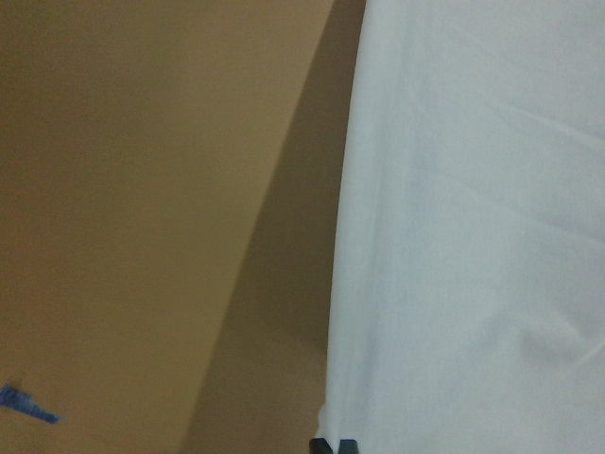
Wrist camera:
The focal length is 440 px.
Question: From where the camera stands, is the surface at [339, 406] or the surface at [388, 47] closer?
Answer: It looks like the surface at [339, 406] is nearer.

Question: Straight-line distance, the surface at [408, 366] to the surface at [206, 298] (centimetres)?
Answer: Around 11.6 centimeters.

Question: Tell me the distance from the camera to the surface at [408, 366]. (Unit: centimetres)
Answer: Approximately 23.9 centimeters.

